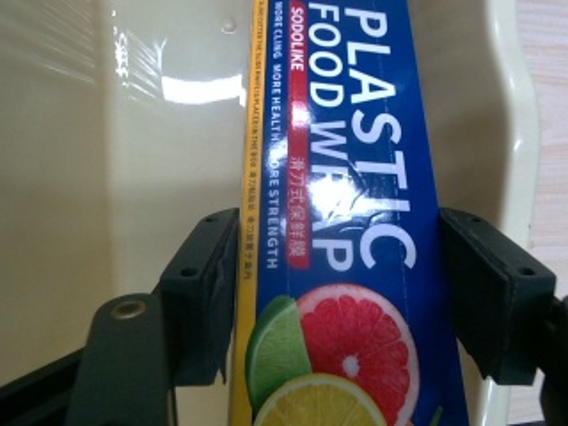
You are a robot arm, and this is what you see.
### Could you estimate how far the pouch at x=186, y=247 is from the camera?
The camera can't see the pouch from here.

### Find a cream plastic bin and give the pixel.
x=38, y=178

